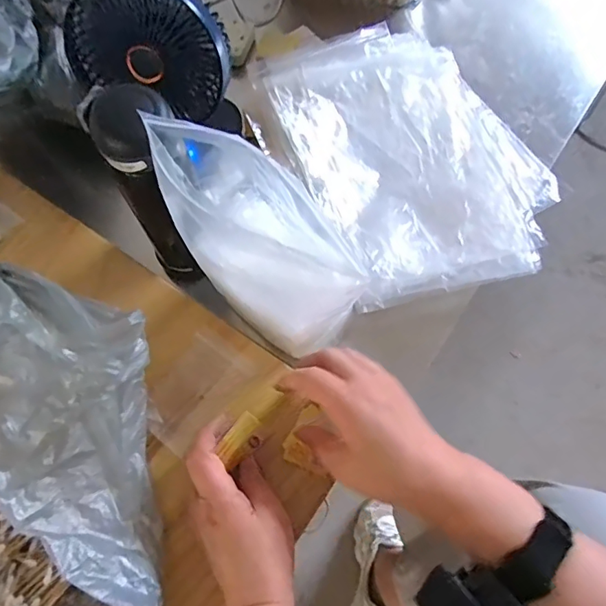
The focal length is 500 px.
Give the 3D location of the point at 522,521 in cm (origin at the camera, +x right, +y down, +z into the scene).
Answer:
(14.1, 14.1, 32.1)

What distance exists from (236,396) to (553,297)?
0.835 metres

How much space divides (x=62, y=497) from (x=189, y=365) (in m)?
0.144

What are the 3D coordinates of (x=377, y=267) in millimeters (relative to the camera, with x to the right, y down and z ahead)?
(73, -35, 490)

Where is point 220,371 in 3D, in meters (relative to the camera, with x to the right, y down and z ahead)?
(-0.074, 0.062, 0.449)

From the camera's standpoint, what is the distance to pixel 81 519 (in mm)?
359

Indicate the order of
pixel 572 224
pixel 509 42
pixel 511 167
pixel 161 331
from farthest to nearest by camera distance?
pixel 572 224, pixel 509 42, pixel 511 167, pixel 161 331

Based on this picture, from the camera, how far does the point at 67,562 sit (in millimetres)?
332

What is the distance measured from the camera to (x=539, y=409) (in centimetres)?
94.8

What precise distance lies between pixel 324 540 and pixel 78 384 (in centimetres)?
68.0

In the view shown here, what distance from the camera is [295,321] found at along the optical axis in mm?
369

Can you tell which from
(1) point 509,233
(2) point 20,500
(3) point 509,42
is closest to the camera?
(2) point 20,500

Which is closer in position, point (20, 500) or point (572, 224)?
point (20, 500)

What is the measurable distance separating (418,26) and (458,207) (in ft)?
1.140

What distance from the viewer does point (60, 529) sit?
13.71 inches

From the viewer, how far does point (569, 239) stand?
1181mm

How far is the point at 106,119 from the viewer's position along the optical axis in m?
0.353

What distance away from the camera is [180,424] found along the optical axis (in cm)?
43.0

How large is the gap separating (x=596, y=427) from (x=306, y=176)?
774mm

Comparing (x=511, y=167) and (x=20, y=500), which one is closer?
(x=20, y=500)

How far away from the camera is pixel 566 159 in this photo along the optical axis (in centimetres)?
127.9

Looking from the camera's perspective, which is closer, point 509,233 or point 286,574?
point 286,574

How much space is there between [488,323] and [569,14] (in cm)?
53.0
